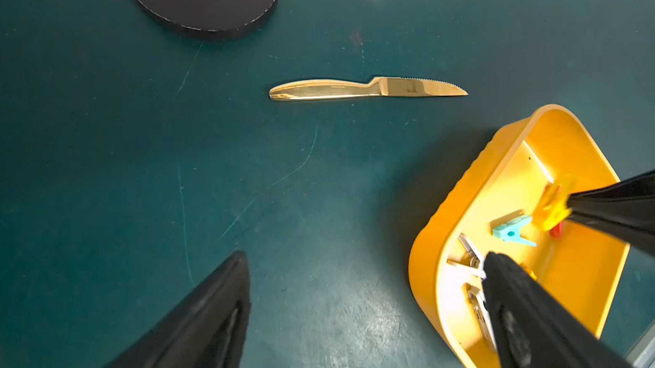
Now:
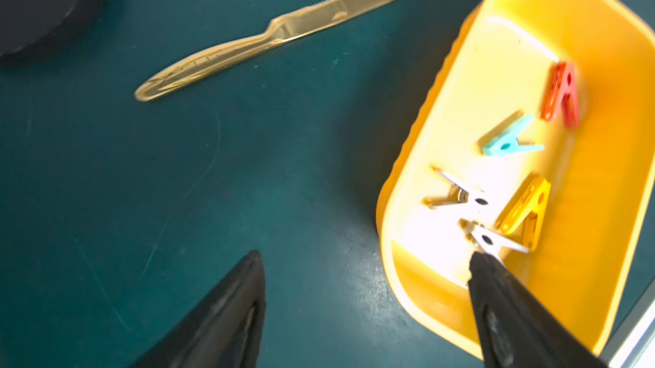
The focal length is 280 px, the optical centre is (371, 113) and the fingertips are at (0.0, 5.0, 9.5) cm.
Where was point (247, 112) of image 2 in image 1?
[338, 136]
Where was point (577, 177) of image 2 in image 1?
[555, 277]
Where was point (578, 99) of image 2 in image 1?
[562, 216]
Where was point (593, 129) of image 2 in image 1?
[570, 244]
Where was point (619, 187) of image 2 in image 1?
[587, 293]
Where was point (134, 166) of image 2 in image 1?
[246, 145]
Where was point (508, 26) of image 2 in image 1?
[524, 145]
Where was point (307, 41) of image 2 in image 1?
[391, 101]
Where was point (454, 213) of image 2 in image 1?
[464, 275]
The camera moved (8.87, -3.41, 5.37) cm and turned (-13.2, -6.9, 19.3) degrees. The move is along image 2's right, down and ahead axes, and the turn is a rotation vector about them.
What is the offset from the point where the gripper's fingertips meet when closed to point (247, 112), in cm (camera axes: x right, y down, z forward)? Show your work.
Same point in image 1: (338, 136)
Lens distortion: small
With the camera's turn undone = (338, 136) rotated by (13.2, 6.9, -19.3) degrees = (370, 76)
Shift in x = 370 − 247 = 123 px
Pixels from centre = 370 − 371 = -1 px
Depth = (focal length × move right − pixels from centre × move ahead) ÷ shift = (280 × 8.87 − (-1) × 5.37) ÷ 123 = (2483.6 − (-5.37)) ÷ 123 = 2488.97 ÷ 123 = 20.2 cm
Right of the camera = (x − centre x) × depth ÷ focal length = (247 − 371) × 20.2 ÷ 280 = -8.9 cm
Down from the camera = (y − centre y) × depth ÷ focal length = (112 − 113) × 20.2 ÷ 280 = -0.1 cm
Offset = (right, down, depth) − fingertips = (-8.9, -0.1, 20.2) − (0.0, 5.0, 9.5) = (-8.9, -5.1, 10.7) cm
Between the fingers? no
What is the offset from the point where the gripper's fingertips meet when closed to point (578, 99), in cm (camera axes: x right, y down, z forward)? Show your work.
Same point in image 1: (562, 216)
Lens distortion: small
With the camera's turn undone = (562, 216) rotated by (13.2, 6.9, -19.3) degrees = (623, 77)
Shift in x = 623 − 578 = 45 px
Pixels from centre = 623 − 371 = 252 px
Depth = (focal length × move right − pixels from centre × move ahead) ÷ shift = (280 × 8.87 − 252 × 5.37) ÷ 45 = (2483.6 − 1353.24) ÷ 45 = 1130.36 ÷ 45 = 25.1 cm
Right of the camera = (x − centre x) × depth ÷ focal length = (578 − 371) × 25.1 ÷ 280 = 18.6 cm
Down from the camera = (y − centre y) × depth ÷ focal length = (99 − 113) × 25.1 ÷ 280 = -1.3 cm
Offset = (right, down, depth) − fingertips = (18.6, -1.3, 25.1) − (0.0, 5.0, 9.5) = (18.6, -6.3, 15.6) cm
Between the fingers? no
